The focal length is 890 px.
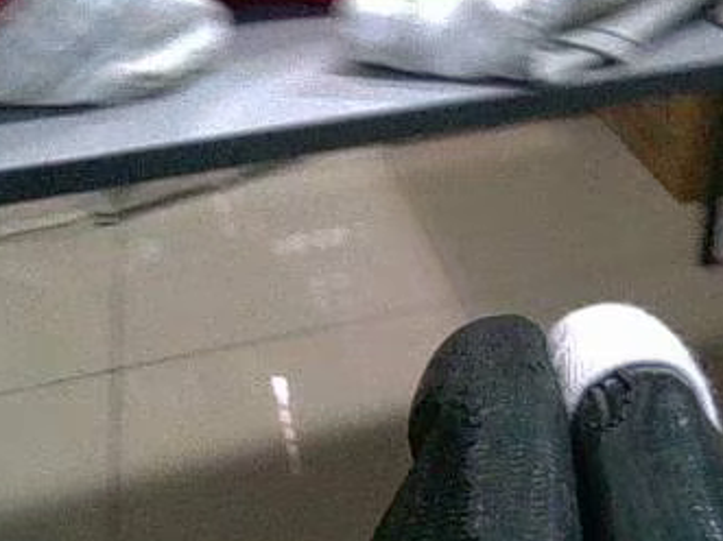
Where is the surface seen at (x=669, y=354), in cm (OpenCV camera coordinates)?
(2.9, 0.8, 8.1)

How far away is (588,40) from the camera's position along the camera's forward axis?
36.9 cm

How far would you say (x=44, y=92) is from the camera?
369 millimetres

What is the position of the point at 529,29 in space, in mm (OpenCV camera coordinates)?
(69, -98, 360)

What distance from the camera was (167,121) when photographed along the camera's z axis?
0.363m

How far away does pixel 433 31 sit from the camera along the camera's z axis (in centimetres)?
36.6

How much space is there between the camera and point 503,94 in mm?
365

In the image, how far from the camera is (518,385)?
0.076m

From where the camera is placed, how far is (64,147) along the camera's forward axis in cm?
34.9

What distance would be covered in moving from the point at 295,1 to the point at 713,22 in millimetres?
210

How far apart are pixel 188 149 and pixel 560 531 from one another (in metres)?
0.306

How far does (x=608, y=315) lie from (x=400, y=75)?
308 millimetres

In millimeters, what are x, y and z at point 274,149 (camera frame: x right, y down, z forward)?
(-34, -47, 357)

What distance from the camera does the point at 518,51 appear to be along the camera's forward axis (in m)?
0.364

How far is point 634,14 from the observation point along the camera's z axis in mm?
382
